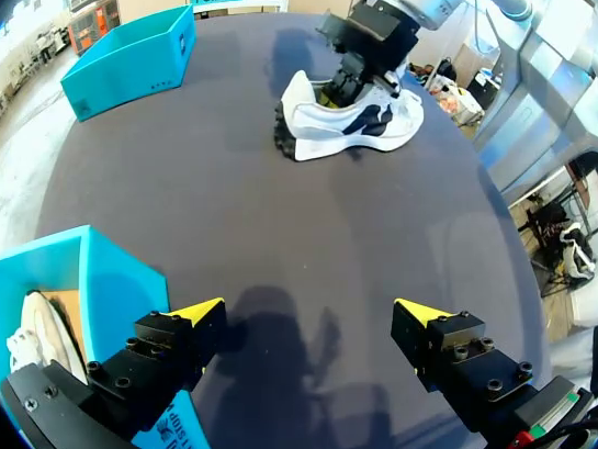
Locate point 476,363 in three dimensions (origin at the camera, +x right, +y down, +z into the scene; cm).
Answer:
(4.8, 4.0, 4.1)

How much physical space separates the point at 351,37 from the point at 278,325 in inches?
12.48

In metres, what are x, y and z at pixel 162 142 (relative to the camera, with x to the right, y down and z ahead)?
(-0.232, -0.136, 0.327)

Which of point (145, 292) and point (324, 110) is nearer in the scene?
point (145, 292)

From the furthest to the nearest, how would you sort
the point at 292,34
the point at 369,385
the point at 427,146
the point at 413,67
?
1. the point at 413,67
2. the point at 292,34
3. the point at 427,146
4. the point at 369,385

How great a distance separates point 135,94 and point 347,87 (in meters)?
0.459

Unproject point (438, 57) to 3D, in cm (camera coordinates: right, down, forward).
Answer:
(164.8, -199.1, 186.0)

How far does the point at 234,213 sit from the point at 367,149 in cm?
23.7

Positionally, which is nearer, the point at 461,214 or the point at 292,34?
the point at 461,214

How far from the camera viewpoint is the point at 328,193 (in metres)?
0.315

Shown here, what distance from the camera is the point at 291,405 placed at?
19.7 centimetres

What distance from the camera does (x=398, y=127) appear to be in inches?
13.33

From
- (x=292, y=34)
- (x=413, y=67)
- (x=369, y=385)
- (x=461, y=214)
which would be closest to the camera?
(x=369, y=385)

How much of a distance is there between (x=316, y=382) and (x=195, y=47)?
2.708 feet

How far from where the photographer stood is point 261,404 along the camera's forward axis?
19.4 cm

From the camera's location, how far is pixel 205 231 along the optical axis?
10.75 inches

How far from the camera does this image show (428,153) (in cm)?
38.3

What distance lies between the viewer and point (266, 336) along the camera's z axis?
0.753 ft

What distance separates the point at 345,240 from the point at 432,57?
2.975m

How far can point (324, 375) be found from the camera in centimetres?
21.6

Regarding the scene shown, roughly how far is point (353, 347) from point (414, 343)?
185 millimetres

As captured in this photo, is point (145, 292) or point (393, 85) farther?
point (393, 85)

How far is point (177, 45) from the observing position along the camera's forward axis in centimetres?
33.3
